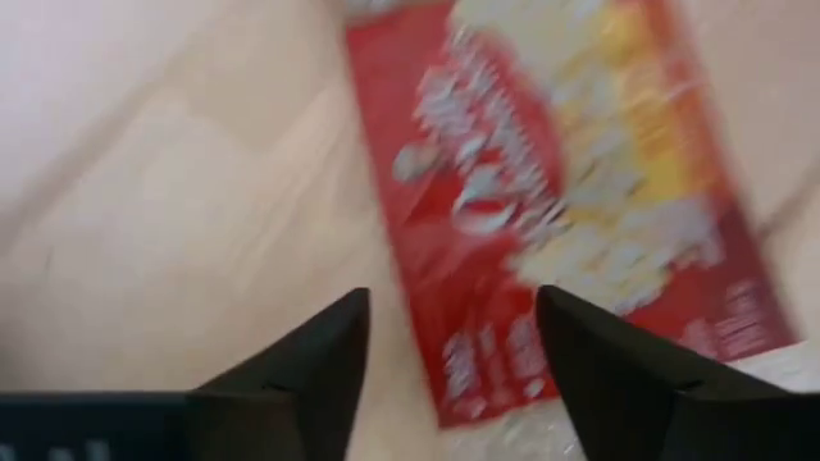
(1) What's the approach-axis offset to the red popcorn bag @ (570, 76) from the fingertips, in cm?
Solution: 4
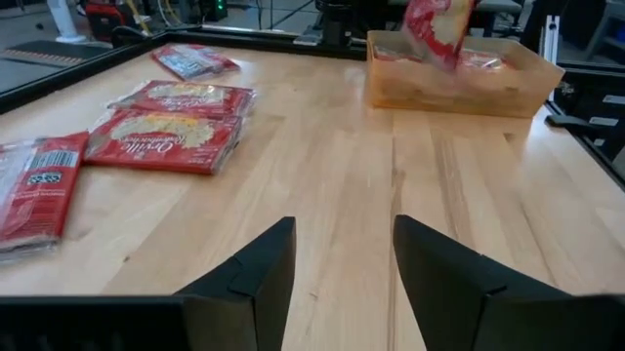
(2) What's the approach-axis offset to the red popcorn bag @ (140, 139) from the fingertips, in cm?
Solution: 24
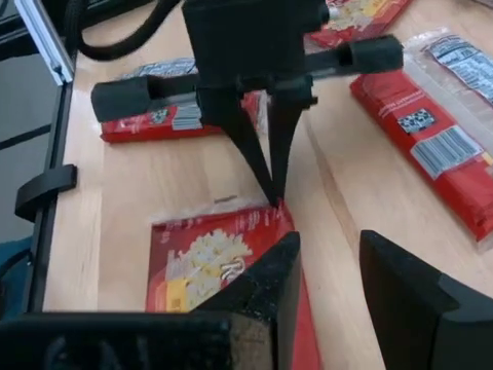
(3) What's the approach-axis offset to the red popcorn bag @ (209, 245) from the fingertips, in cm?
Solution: 11
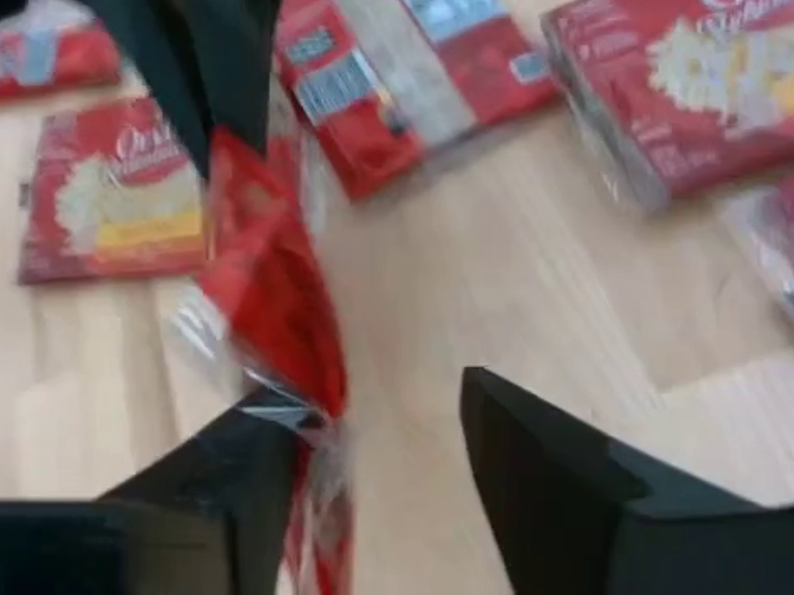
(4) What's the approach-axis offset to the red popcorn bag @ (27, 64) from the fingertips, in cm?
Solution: 27
